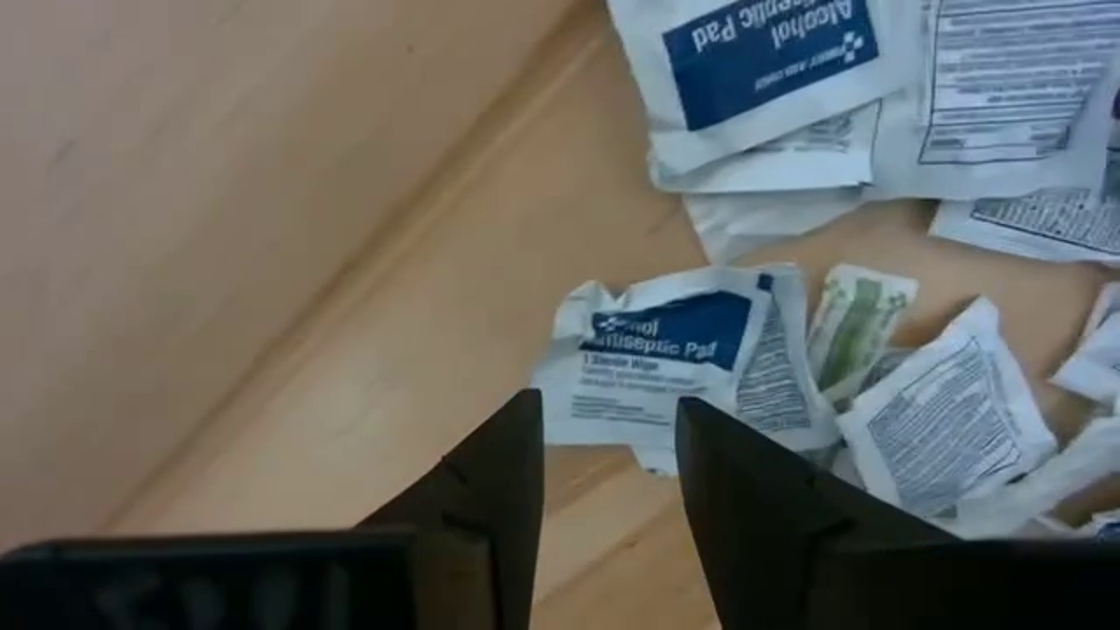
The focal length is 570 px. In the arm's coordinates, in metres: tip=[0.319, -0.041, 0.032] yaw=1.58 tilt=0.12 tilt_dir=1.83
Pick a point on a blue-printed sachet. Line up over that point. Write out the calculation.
Blue-printed sachet: at (674, 342)
Where the gripper would land: (599, 375)
Offset right in the image ≈ 0.016 m
Offset up in the image ≈ 0.008 m
Image right, in the arm's axes = (cos(yaw), sin(yaw)) = (cos(1.58), sin(1.58)) = (-0.009, 1.000)
Image up, in the arm's axes = (-sin(yaw), cos(yaw)) = (-1.000, -0.009)
Move = offset right × image right + offset up × image up = 0.016 × (-0.009, 1.000) + 0.008 × (-1.000, -0.009) = (-0.008, 0.016) m
New position = tip + move = (0.319, -0.041) + (-0.008, 0.016) = (0.311, -0.025) m
Length of the move = √((-0.008)² + 0.016²) = 0.018 m
Lined up before moving (within 0.02 m)? 0.018 < 0.02, so yes
